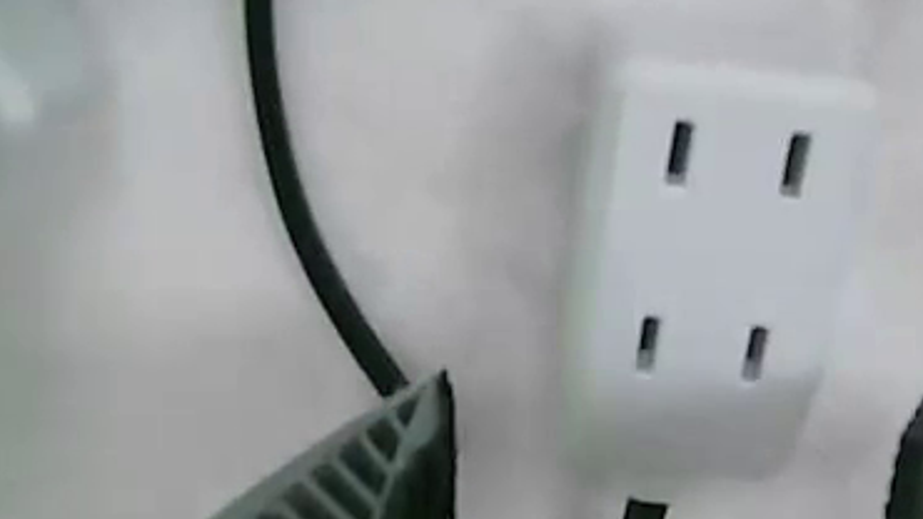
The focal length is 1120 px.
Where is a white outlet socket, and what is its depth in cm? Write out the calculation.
Pixel: (717, 275)
Endpoints: (569, 268), (839, 300)
Size in pixels = √((839 - 569)² + (300 - 268)²) = 272 px
True size ≈ 3.5 cm
Depth = focal length × true size / size in pixels = 1120 × 3.5 / 272 = 14.4 cm
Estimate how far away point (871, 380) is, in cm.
15.6
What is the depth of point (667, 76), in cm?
13.6
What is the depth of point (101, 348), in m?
0.161
